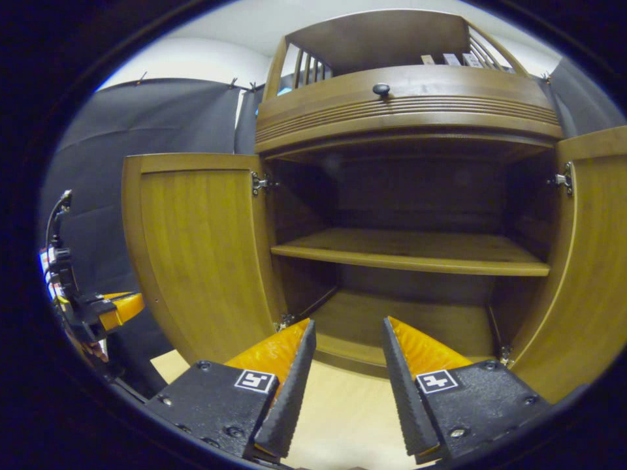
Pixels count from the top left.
Can you tell how far the spot at <341, 216> is from the camera? Give it in m. 0.708 meters
Estimate the camera's range to the spot at <285, 103>. Give it in m. 0.370 meters
Depth reading at the spot at <173, 241>? Give it in m. 0.296 meters
Estimate the extra distance from the camera to the spot at <301, 295> compared with the spot at <492, 354>. Give it in m. 0.308 meters
Range to the spot at <309, 329>? Give it in m. 0.133 meters
What distance is there between the spot at <492, 354> and the spot at <285, 103>? Give it in m. 0.812 meters
distance from camera to the spot at <512, 254>? Give it in m. 0.250 meters
